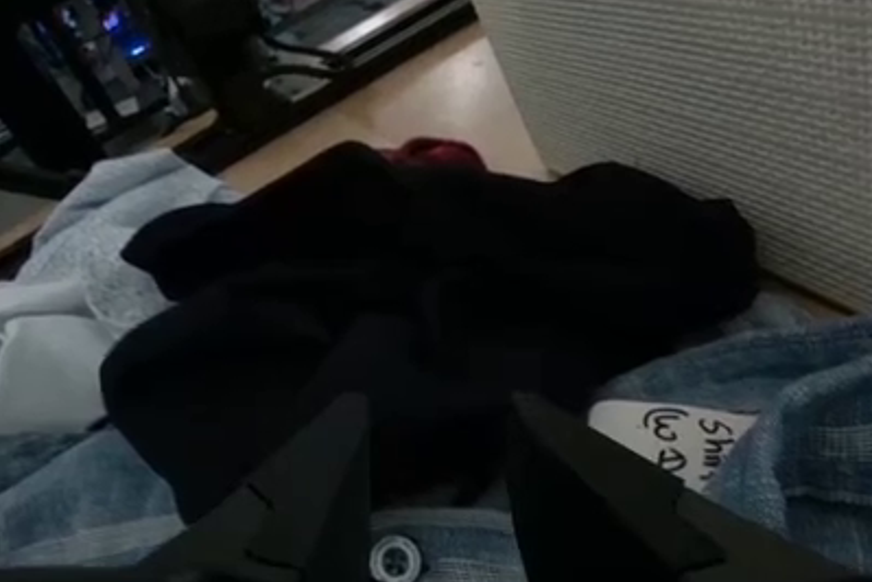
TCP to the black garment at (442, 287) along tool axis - 3.7 inches
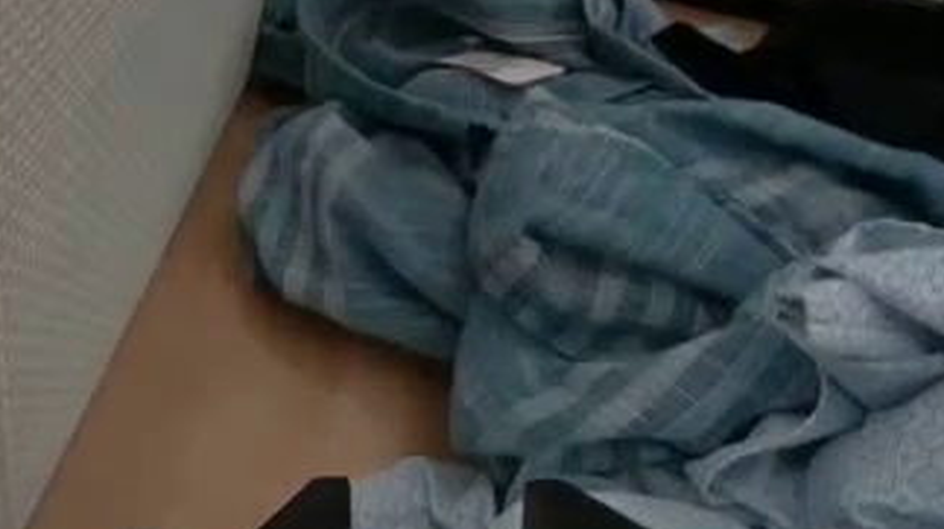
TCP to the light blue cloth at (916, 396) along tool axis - 4.8 inches
